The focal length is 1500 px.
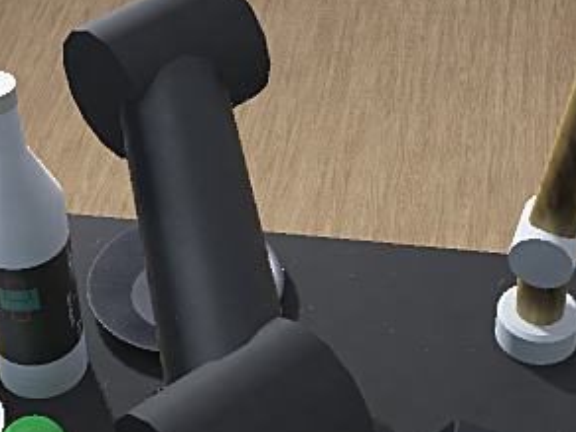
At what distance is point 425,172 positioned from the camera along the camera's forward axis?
109.36 inches

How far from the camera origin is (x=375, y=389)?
1265 mm

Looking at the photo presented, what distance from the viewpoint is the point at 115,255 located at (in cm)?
136.8

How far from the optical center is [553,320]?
1.266 meters

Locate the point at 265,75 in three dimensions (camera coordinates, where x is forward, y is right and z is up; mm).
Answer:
(970, -15, 91)

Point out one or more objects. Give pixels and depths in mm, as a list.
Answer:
- bottle [24,253]: 1153 mm

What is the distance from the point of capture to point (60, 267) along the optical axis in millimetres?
1185

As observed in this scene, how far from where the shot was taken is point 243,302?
2.631ft

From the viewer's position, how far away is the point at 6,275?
116.7cm

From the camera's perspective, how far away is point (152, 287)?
2.752 feet
